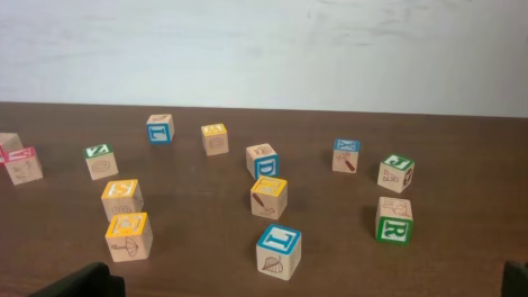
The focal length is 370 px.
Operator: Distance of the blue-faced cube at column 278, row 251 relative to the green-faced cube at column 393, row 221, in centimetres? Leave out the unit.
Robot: 11.5
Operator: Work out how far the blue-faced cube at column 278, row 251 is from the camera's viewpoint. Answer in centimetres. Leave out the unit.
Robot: 29.8
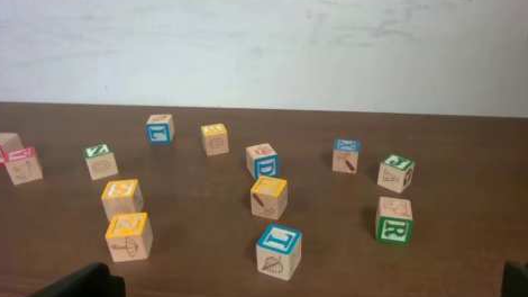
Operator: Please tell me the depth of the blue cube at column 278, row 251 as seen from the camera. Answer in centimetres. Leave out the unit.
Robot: 29.8
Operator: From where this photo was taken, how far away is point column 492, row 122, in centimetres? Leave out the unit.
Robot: 57.5
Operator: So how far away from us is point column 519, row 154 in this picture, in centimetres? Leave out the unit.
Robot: 48.1
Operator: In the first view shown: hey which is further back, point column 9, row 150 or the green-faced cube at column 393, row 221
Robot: point column 9, row 150
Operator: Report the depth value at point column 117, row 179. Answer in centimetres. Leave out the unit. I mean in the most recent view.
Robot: 45.8
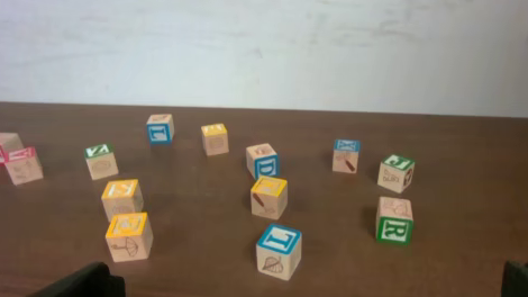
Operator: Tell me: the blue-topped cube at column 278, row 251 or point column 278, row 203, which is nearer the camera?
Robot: blue-topped cube at column 278, row 251
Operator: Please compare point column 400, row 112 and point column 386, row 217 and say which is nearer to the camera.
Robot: point column 386, row 217
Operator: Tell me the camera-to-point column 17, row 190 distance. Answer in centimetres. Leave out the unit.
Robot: 44.3
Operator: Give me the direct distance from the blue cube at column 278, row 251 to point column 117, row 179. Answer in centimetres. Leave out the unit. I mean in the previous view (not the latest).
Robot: 25.2
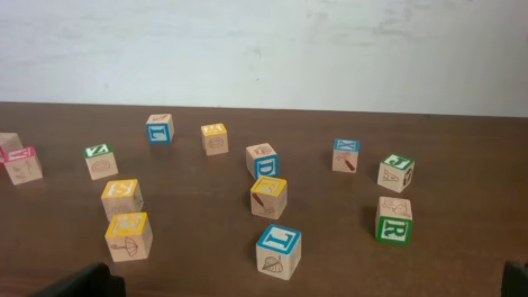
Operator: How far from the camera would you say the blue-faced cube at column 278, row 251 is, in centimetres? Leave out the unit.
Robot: 29.8
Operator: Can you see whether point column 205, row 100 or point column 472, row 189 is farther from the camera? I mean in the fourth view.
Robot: point column 205, row 100
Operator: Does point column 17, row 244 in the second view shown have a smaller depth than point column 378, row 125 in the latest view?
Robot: Yes
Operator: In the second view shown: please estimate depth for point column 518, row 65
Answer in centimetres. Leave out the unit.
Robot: 57.9
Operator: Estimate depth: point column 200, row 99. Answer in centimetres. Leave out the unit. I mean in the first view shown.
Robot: 65.0
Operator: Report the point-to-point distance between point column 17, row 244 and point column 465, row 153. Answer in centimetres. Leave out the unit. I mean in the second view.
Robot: 53.9
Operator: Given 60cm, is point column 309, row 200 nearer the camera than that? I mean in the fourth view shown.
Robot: Yes
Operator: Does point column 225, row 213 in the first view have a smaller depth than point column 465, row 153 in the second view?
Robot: Yes
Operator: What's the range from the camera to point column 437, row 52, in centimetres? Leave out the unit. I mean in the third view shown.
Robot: 57.7
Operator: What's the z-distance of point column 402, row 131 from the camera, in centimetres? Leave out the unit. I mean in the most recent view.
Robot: 55.0
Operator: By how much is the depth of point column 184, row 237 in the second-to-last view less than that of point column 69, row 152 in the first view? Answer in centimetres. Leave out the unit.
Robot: 15.8
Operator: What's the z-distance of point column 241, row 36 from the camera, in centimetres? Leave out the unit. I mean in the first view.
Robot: 58.8
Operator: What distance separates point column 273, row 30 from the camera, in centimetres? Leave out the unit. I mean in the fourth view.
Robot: 57.8
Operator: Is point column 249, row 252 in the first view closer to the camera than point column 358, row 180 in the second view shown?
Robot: Yes
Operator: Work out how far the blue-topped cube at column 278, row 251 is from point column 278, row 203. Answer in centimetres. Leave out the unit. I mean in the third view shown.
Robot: 8.2
